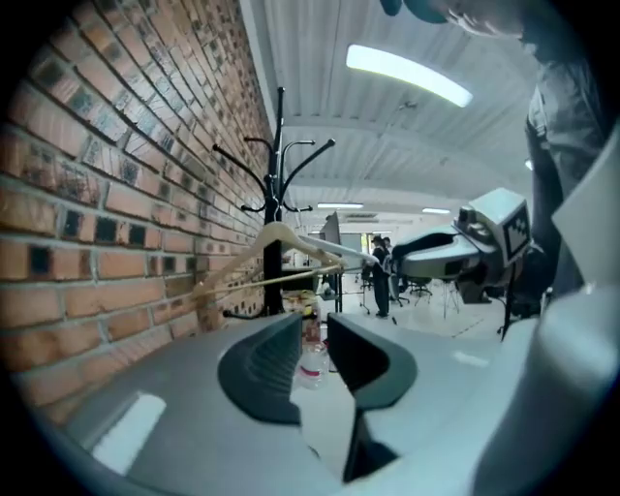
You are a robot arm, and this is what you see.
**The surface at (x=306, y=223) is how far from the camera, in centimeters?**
Close to 433.1 centimeters.

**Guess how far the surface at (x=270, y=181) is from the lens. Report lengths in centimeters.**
42.0 centimeters or so.

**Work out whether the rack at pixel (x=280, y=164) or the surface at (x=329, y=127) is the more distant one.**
I think the surface at (x=329, y=127).

